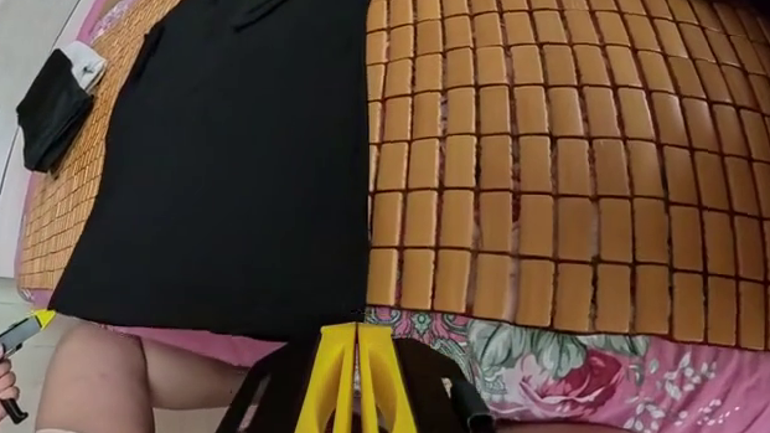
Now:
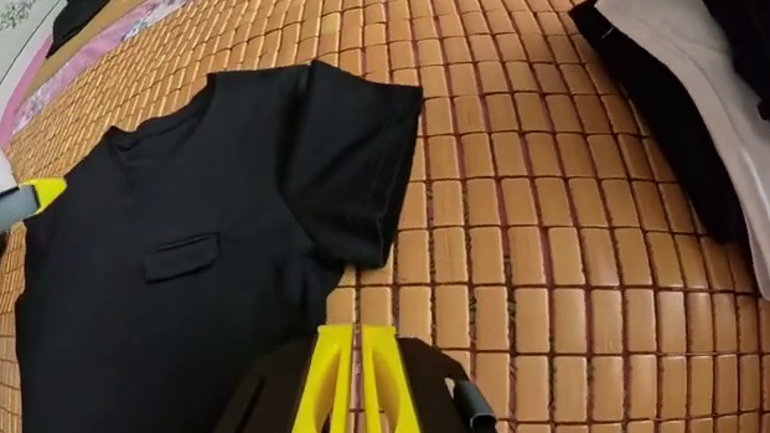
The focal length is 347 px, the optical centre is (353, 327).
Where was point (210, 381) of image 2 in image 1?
[275, 78]
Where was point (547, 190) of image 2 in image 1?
out of view
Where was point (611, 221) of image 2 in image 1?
out of view
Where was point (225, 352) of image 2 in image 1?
[289, 57]
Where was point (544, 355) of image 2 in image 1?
[526, 12]
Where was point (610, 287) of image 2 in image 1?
out of view
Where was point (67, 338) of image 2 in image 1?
[153, 118]
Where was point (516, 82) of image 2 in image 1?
out of view
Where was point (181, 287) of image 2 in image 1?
[258, 40]
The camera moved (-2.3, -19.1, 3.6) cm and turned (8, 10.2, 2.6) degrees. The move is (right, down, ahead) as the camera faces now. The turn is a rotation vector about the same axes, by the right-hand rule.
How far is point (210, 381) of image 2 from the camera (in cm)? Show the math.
Match in image 1: (275, 78)
Lens distortion: too large to triangulate
Estimated depth ≈ 20.1 cm
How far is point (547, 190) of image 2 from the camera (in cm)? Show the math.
Match in image 1: out of view, so can't triangulate
Estimated depth ≈ 16.4 cm
